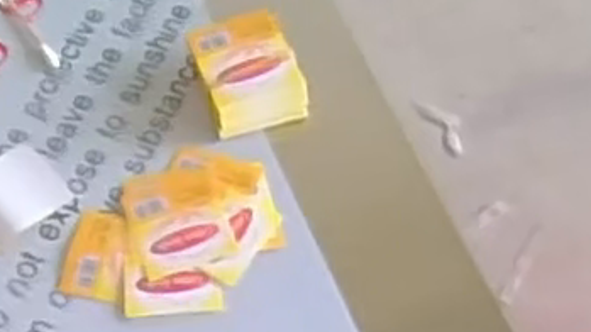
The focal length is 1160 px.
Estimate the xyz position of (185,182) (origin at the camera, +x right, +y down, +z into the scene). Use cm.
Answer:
(-4.7, 0.7, 49.1)

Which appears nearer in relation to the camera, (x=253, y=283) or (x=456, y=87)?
(x=253, y=283)

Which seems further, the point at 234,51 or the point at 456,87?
the point at 456,87

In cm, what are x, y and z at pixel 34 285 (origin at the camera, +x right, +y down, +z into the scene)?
(-10.7, 4.9, 47.1)

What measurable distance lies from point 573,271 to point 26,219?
0.606m

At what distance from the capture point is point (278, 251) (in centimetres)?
47.5

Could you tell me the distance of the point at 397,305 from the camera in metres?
0.462

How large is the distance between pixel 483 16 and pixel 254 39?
0.680m

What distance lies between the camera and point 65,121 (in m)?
0.512

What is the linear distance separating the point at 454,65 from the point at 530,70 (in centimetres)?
7.2

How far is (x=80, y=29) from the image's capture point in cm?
53.7

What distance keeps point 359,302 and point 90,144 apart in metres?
0.138

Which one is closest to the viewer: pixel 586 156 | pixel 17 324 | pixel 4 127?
pixel 17 324

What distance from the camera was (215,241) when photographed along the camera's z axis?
1.564 ft

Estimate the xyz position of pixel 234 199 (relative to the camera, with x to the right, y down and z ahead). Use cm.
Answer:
(-2.6, 1.4, 48.7)

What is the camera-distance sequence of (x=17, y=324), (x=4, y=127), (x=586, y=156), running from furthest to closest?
1. (x=586, y=156)
2. (x=4, y=127)
3. (x=17, y=324)

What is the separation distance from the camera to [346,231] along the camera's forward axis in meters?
0.481

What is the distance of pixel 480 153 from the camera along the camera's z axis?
3.426 ft

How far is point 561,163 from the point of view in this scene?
1.026 metres

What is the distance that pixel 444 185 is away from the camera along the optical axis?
1025mm

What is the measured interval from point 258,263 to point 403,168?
0.246 feet

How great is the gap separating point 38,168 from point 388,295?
0.528 ft
